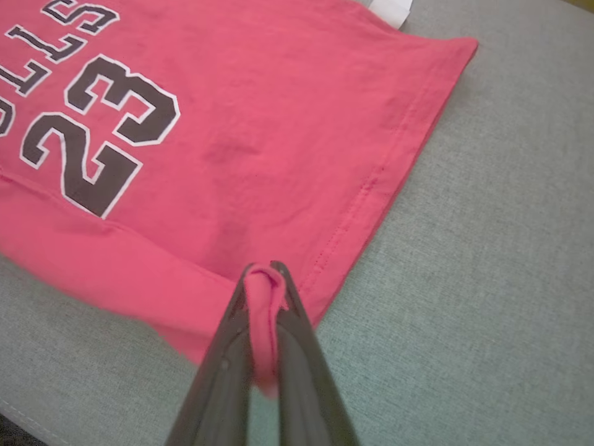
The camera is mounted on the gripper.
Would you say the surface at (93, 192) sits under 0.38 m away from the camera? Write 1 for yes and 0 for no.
1

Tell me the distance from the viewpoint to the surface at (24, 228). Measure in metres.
roughly 0.151 m

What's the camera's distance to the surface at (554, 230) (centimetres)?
roughly 19.7 cm

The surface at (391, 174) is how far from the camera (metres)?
roughly 0.192 m

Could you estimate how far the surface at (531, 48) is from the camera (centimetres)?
roughly 25.5 cm

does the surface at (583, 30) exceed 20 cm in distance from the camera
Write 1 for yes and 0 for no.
1

